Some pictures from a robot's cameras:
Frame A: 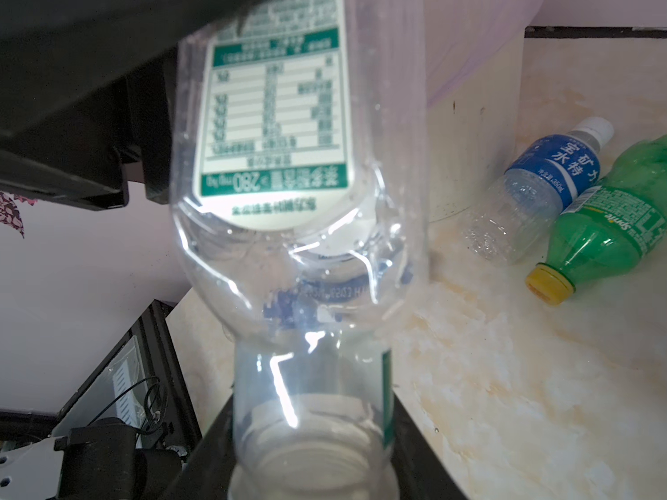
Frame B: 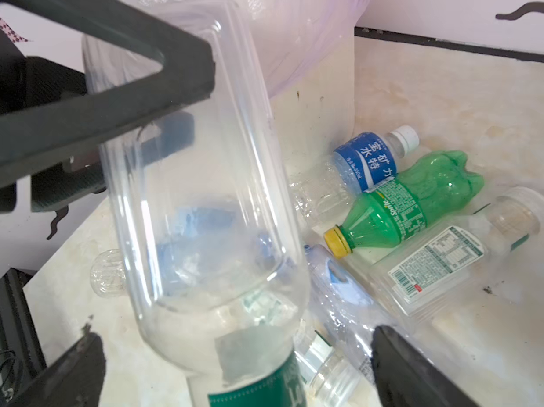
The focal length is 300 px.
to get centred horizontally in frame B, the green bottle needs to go left.
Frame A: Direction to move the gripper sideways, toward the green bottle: right.
